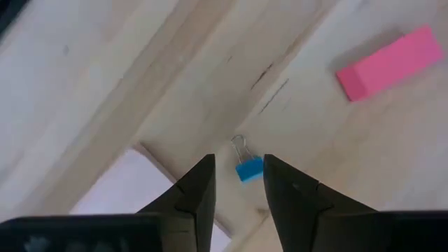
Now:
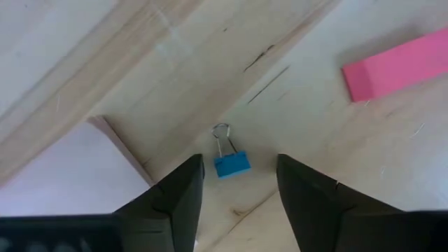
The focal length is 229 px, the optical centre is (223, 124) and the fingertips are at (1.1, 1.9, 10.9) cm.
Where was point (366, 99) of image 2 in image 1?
[361, 98]
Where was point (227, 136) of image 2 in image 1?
[244, 146]
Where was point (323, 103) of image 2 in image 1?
[324, 106]
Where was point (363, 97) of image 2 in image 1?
[358, 97]
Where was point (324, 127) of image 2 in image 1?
[327, 127]
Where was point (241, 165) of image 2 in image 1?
[258, 169]
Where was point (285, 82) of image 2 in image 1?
[287, 94]
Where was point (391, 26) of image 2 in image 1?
[375, 31]
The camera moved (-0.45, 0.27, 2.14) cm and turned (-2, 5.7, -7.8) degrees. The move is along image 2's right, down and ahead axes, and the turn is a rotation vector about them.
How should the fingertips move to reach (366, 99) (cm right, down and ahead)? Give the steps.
Same point in image 1: (361, 98)
Lens distortion: small
With the camera's turn undone = (361, 98) rotated by (2, -5.7, 7.8) degrees = (335, 108)
Parallax in x = 335 − 366 = -31 px
Pixels from centre = 335 − 223 = 112 px
Depth = (focal length × move right − pixels from centre × move ahead) / parallax = (229 × (-0.45) − 112 × 2.14) / (-31) = (-103.05 − 239.68) / (-31) = -342.73 / (-31) = 11.1 cm
Right of the camera = (x − centre x) × depth / focal length = (366 − 223) × 11.1 / 229 = 6.9 cm
Down from the camera = (y − centre y) × depth / focal length = (99 − 124) × 11.1 / 229 = -1.2 cm
Offset = (right, down, depth) − fingertips = (6.9, -1.2, 11.1) − (1.1, 1.9, 10.9) = (5.8, -3.1, 0.2) cm
If I closed now, would that point be between the fingertips? no
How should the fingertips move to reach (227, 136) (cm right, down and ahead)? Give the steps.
Same point in image 1: (244, 146)
Lens distortion: small
With the camera's turn undone = (244, 146) rotated by (2, -5.7, 7.8) degrees = (219, 139)
Parallax in x = 219 − 227 = -8 px, too small to triangulate
Depth ≈ 11.6 cm
Right of the camera = (x − centre x) × depth / focal length = (227 − 223) × 11.6 / 229 = 0.2 cm
Down from the camera = (y − centre y) × depth / focal length = (136 − 124) × 11.6 / 229 = 0.6 cm
Offset = (right, down, depth) − fingertips = (0.2, 0.6, 11.6) − (1.1, 1.9, 10.9) = (-0.9, -1.3, 0.7) cm
If I closed now, would that point be between the fingertips? maybe
